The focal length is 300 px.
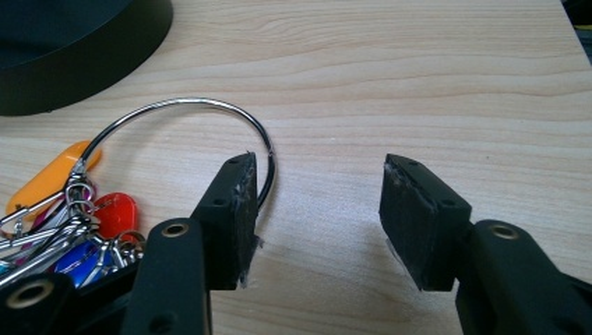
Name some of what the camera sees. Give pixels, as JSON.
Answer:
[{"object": "tags", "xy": [62, 173]}]

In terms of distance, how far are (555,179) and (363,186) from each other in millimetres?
75

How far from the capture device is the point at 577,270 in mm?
101

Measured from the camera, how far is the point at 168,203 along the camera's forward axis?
133mm

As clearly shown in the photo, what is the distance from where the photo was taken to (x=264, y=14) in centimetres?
20.5

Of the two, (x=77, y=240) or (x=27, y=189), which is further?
(x=27, y=189)

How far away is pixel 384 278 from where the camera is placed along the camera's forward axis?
0.107 metres

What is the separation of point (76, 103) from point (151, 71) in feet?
0.153

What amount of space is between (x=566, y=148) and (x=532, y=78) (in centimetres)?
4.2

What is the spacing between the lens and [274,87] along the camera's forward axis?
0.165 m

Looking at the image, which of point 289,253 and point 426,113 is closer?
point 289,253

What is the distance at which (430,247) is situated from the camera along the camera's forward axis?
7.1 cm

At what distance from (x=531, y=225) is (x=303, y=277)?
86 millimetres

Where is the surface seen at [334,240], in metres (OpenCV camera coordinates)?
(0.015, 0.028, 0.116)

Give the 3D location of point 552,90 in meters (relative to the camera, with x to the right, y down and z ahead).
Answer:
(0.122, -0.037, 0.144)

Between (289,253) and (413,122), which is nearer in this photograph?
(289,253)

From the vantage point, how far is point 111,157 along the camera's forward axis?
0.496 feet

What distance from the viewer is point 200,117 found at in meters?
0.159
